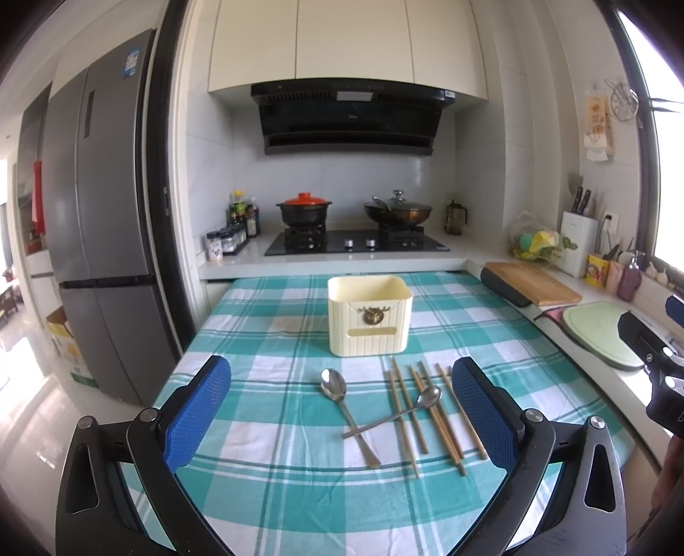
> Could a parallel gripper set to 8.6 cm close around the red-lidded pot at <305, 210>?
No.
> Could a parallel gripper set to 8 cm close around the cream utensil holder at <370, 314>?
No.
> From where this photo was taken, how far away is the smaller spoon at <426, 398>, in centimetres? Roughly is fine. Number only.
38
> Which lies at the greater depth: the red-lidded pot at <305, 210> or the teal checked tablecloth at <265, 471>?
red-lidded pot
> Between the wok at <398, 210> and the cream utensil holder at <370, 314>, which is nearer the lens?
cream utensil holder
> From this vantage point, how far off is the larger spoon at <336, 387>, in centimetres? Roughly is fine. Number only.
42
